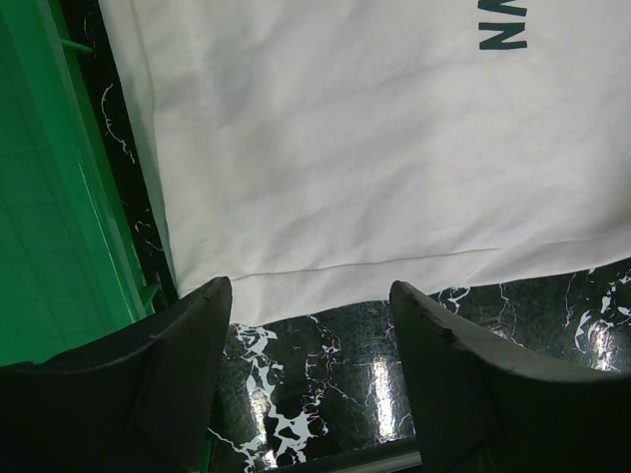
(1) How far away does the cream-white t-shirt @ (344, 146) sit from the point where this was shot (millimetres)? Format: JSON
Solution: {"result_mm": 221}
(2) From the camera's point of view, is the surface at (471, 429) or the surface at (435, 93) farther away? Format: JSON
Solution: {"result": "surface at (435, 93)"}
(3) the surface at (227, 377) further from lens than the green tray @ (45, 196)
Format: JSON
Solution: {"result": true}
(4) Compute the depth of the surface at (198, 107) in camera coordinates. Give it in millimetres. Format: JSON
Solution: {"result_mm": 203}
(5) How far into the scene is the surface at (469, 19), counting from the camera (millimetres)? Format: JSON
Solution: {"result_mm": 209}
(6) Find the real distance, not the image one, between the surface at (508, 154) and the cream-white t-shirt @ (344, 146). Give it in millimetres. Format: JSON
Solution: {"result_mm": 102}
